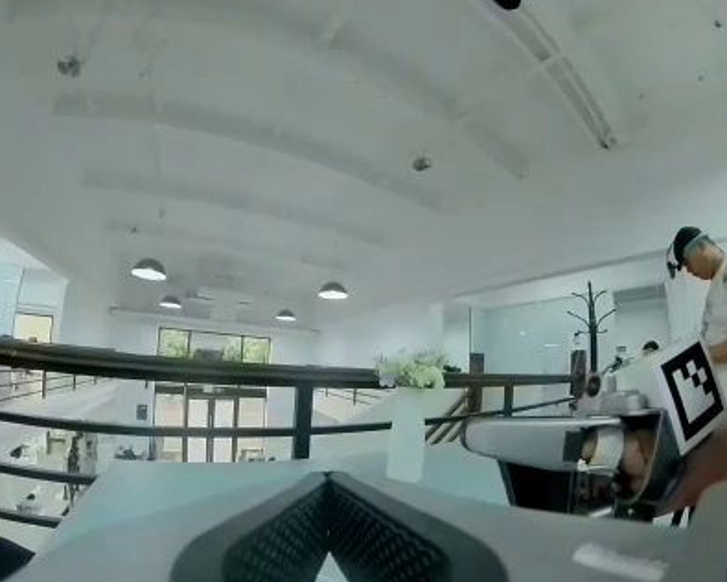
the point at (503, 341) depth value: 17.1ft.
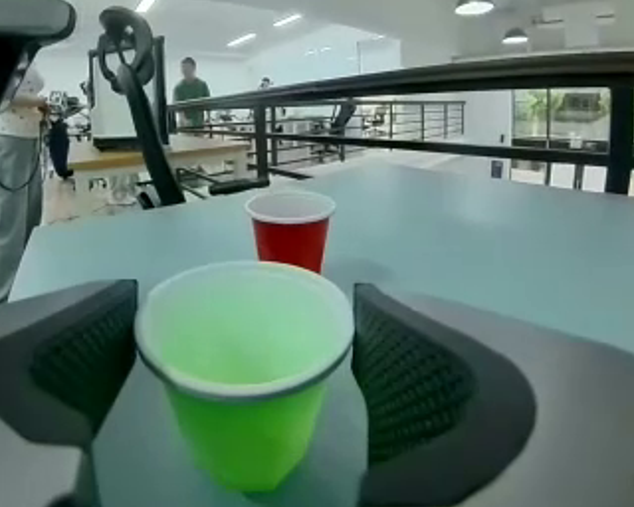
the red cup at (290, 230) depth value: 0.7ft.
